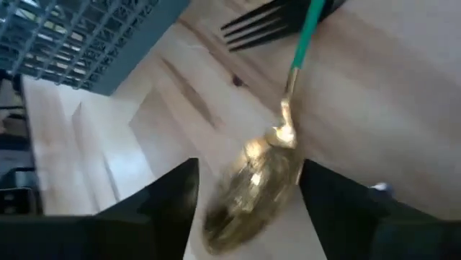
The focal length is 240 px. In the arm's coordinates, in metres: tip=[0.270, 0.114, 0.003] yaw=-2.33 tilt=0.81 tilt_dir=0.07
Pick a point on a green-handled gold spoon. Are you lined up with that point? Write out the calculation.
Green-handled gold spoon: pixel (260, 180)
Spot straight below the gripper: (263, 168)
Gap right in the image: about -0.002 m
Gap up in the image: about -0.005 m
Image right, in the arm's axes = (cos(yaw), sin(yaw)) = (cos(-2.33), sin(-2.33)) = (-0.688, -0.725)
Image up, in the arm's axes = (-sin(yaw), cos(yaw)) = (0.725, -0.688)
Move = gap right * image right + gap up * image up = -0.002 * (-0.688, -0.725) + (-0.005) * (0.725, -0.688) = (-0.002, 0.005) m
Target = tip + move = (0.270, 0.114) + (-0.002, 0.005) = (0.268, 0.119) m
Distance to move = sqrt((-0.002)^2 + 0.005^2) = 0.005 m
Lined up (within 0.02 m)? 0.005 < 0.02, so yes
